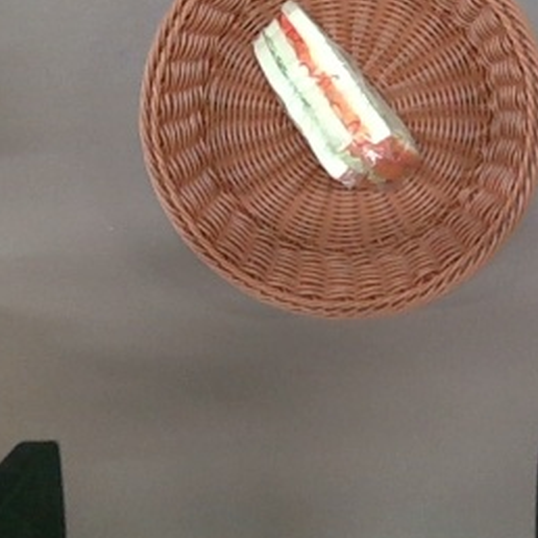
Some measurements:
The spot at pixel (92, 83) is 0 cm above the table.
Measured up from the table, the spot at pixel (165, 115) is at 5 cm.
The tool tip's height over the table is 48 cm.
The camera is 64 cm above the table.
